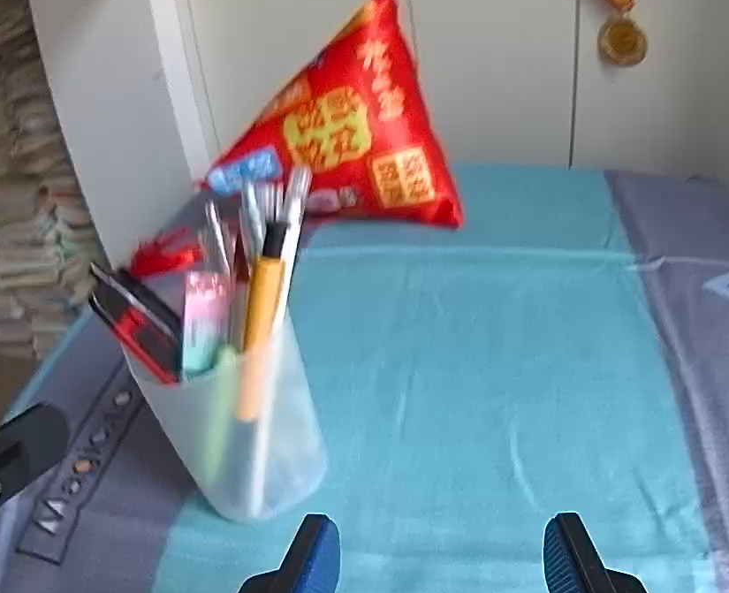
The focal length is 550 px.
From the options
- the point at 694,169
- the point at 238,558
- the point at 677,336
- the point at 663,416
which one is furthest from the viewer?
the point at 694,169

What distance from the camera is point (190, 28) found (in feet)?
2.312

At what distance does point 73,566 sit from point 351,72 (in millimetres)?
372

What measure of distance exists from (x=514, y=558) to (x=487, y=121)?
62.0cm

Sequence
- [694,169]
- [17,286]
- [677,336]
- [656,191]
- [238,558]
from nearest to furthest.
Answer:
[238,558], [677,336], [656,191], [694,169], [17,286]

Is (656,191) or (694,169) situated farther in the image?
(694,169)

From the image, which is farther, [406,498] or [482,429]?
[482,429]

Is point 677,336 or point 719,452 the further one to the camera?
point 677,336

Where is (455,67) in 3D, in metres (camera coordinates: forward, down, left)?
(0.670, -0.306, -0.109)

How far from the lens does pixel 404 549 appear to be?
0.709ft

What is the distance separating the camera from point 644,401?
26.2 centimetres

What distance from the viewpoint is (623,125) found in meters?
0.654

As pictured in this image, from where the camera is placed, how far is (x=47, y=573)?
0.223m

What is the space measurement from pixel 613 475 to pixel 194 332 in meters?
0.201

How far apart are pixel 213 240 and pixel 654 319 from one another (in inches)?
10.50

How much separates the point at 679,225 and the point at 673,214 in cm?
2.3

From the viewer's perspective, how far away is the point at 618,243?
0.390 m

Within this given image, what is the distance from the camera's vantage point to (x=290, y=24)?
2.229 feet

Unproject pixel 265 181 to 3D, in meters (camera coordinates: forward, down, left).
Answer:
(0.419, -0.091, 0.079)

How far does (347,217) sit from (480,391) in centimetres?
23.1

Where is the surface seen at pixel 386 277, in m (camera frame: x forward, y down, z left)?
(0.387, -0.013, -0.015)

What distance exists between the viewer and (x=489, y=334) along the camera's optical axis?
1.064ft

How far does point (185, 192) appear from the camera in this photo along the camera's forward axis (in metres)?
0.803
